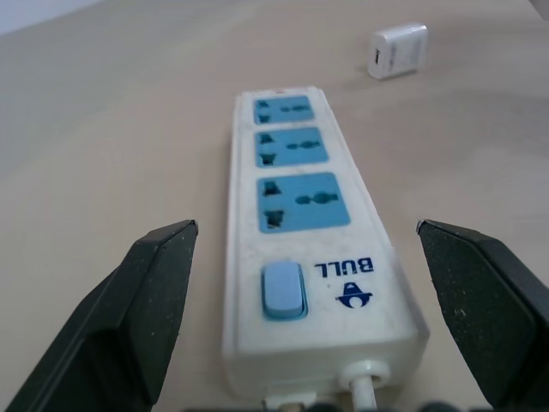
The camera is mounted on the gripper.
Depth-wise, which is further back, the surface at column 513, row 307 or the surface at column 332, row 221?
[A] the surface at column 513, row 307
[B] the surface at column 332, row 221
B

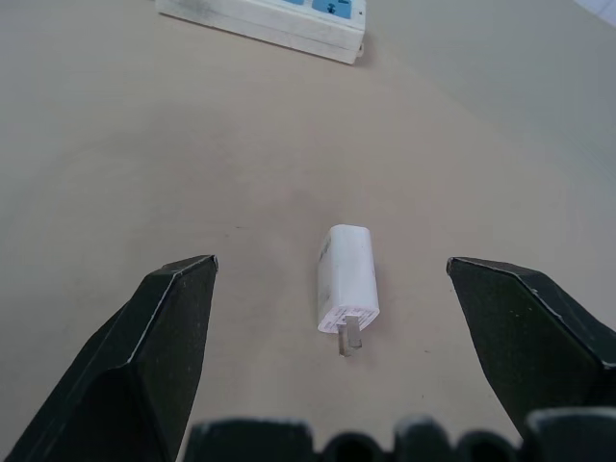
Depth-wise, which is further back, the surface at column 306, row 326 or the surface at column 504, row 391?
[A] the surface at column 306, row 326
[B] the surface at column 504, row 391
A

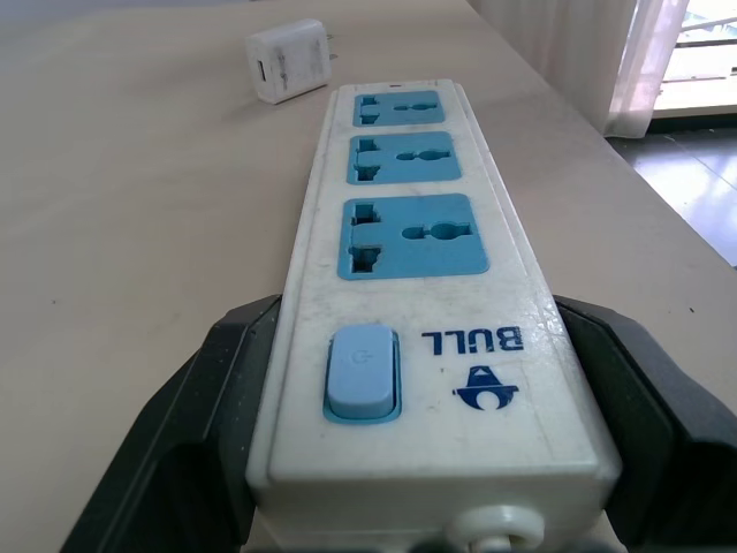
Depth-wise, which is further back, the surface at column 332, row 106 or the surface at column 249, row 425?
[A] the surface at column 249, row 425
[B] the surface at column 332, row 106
B

